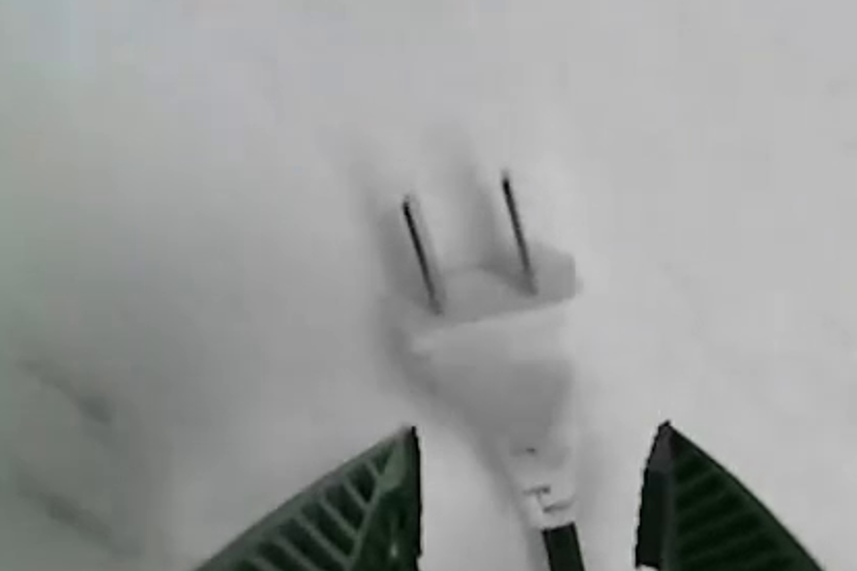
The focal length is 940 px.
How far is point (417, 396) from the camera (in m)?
0.126
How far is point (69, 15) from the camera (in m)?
0.102
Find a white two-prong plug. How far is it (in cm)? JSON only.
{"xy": [487, 336], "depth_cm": 12.1}
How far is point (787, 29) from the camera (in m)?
0.104
